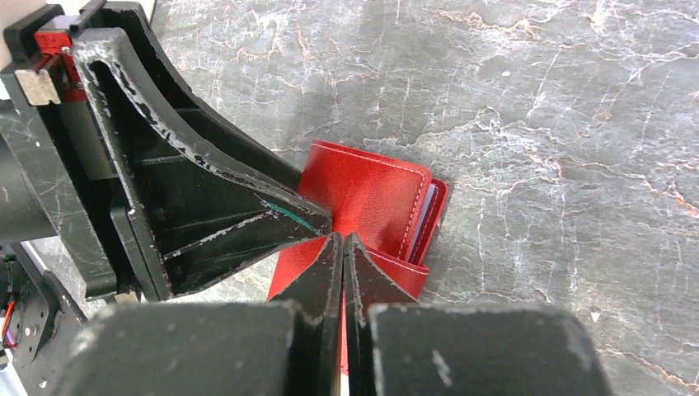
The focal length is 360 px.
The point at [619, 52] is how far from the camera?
0.143 metres
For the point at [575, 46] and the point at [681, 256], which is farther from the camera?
the point at [575, 46]
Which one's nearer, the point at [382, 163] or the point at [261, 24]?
the point at [382, 163]
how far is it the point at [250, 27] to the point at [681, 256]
0.268 metres
